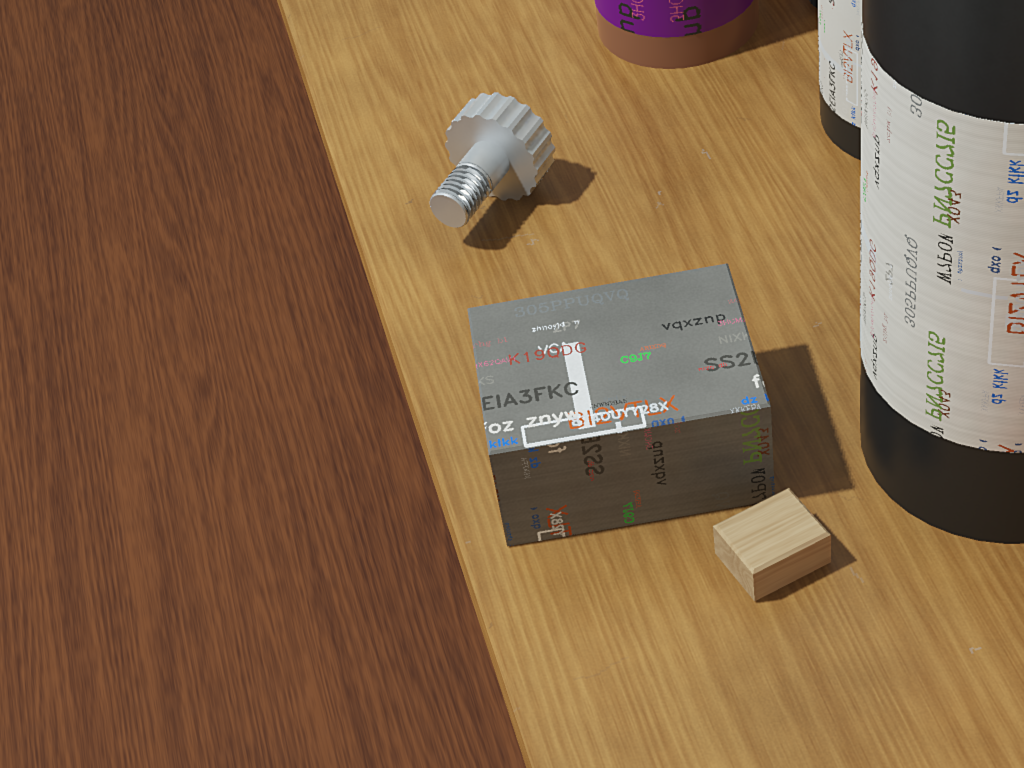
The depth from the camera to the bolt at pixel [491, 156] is 68 cm.
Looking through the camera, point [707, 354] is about 57 cm away.
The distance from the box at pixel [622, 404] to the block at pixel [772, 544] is 6 cm.
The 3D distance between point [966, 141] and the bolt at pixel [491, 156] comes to 25 cm.
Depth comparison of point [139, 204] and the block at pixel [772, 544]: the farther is point [139, 204].
